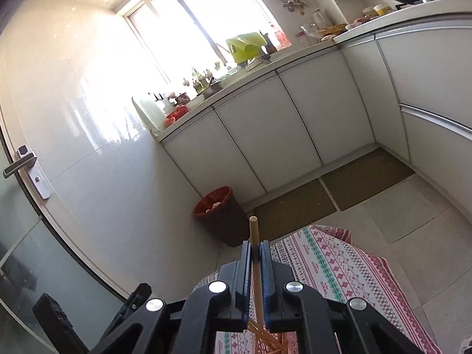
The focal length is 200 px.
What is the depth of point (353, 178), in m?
1.066
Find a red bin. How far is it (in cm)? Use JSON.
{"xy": [226, 219], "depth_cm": 105.9}
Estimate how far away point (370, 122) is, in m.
1.021
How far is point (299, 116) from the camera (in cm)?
102.3
